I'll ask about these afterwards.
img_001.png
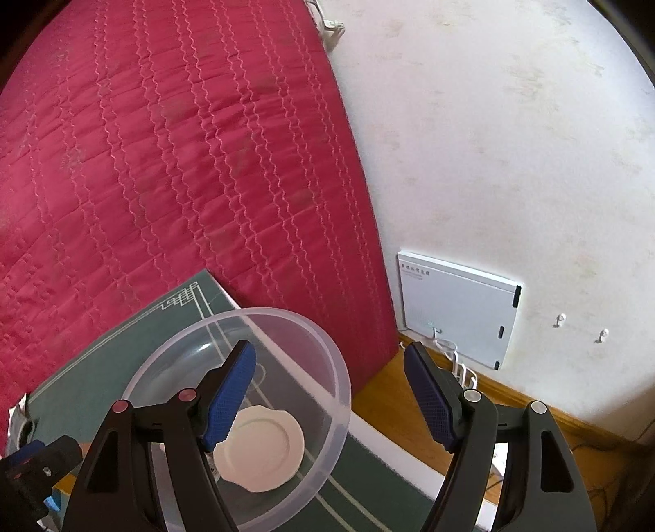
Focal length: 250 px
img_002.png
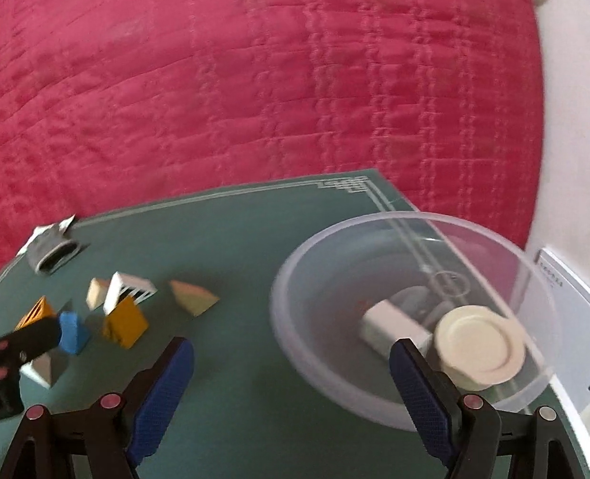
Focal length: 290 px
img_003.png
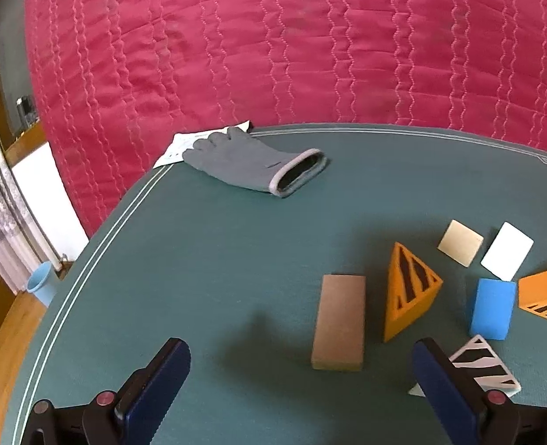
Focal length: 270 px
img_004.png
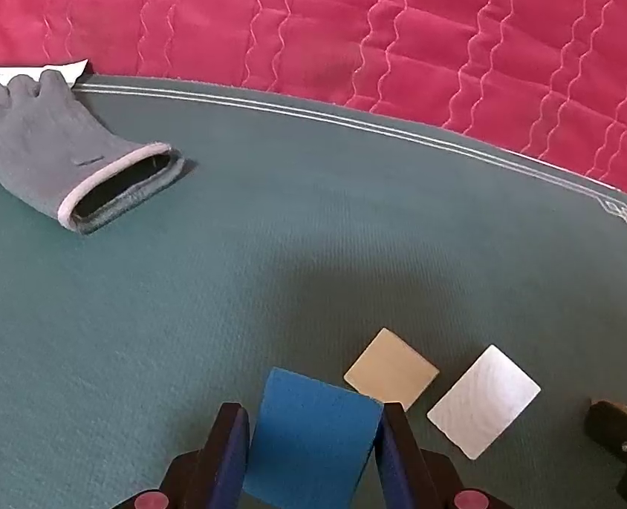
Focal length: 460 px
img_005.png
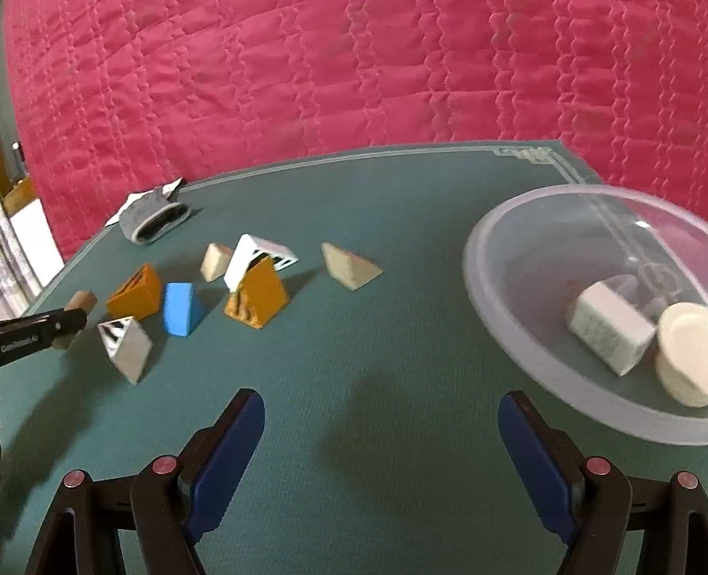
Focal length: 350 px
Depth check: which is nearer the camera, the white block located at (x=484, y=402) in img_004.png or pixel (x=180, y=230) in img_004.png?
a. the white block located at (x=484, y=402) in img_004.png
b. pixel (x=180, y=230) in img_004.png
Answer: a
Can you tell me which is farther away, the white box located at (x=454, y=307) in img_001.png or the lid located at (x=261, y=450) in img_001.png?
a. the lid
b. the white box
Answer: b
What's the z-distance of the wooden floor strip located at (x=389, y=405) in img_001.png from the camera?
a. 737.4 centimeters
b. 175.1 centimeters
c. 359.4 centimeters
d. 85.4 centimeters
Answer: d
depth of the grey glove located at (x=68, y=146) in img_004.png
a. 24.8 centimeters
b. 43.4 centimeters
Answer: a
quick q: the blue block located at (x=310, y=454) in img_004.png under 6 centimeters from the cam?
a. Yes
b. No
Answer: b
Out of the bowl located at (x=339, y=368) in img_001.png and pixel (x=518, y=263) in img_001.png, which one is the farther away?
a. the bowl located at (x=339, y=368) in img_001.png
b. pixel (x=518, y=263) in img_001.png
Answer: b
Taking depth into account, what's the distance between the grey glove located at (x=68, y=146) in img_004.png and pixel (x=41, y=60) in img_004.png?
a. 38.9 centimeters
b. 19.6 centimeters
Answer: b
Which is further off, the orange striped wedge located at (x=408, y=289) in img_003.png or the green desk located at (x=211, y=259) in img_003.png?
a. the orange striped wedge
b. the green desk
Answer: b
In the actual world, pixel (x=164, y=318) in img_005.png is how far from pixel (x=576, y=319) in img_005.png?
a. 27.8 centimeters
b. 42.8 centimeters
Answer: a
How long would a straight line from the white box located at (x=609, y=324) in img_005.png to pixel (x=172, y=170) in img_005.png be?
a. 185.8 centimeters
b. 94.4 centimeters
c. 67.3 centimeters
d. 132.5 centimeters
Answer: c
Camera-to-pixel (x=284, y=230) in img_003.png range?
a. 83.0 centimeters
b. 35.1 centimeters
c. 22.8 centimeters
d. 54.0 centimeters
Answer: c
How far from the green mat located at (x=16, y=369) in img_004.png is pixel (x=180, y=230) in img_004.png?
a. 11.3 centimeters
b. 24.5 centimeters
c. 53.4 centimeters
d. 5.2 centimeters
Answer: a
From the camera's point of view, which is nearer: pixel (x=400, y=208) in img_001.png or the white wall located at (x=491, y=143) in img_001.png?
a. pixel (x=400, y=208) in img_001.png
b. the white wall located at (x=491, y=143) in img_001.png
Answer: b
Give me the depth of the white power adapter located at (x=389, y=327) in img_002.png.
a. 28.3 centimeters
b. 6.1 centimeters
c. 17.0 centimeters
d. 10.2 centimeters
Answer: c
